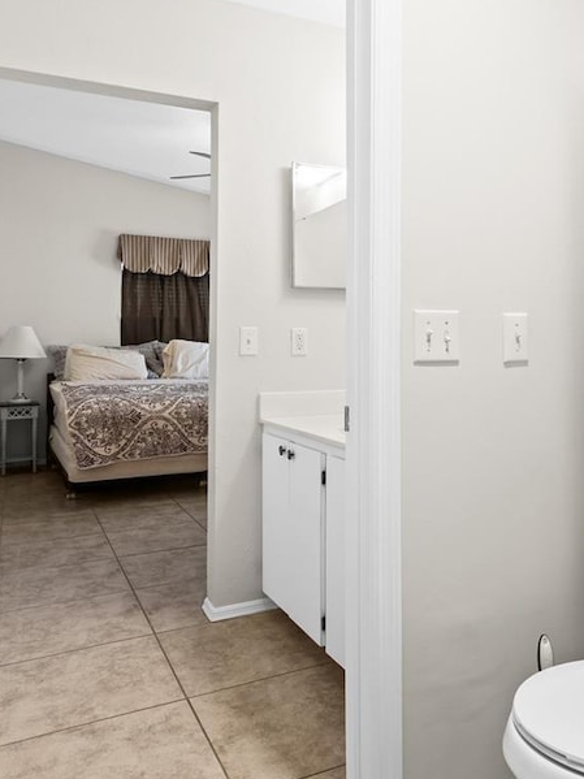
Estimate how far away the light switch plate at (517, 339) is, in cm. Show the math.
Endpoints: (516, 312), (515, 365)
Physical size ≈ 12.6 cm
Size in pixels = √((516 − 515)² + (365 − 312)²) = 53 px
Focal length ≈ 700 px
Depth = focal length × physical size / size in pixels = 700 × 12.6 / 53 = 166.4 cm
